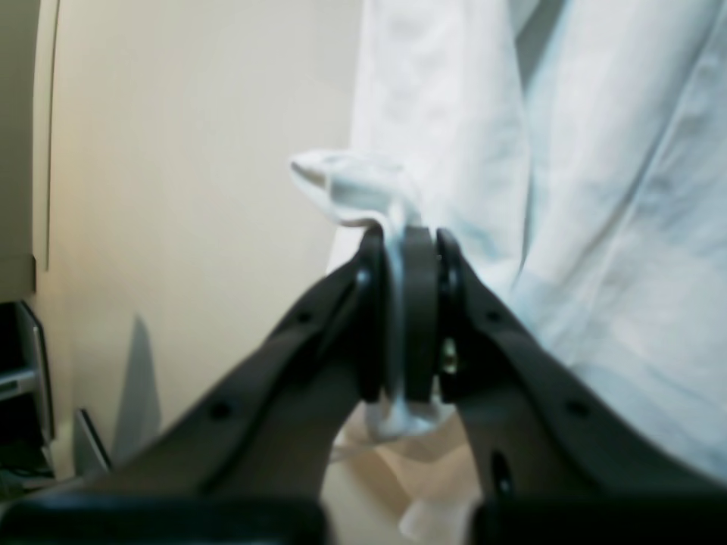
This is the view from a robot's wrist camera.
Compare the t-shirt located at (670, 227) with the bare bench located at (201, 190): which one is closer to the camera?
the t-shirt
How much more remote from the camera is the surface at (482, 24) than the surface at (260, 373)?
roughly 67 mm
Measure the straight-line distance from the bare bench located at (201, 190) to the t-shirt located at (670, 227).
roughly 293 mm
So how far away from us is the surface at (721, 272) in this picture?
roughly 105 mm
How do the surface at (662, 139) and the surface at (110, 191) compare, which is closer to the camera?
the surface at (662, 139)
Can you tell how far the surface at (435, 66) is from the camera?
roughly 163 mm
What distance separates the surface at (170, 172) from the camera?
roughly 346 mm
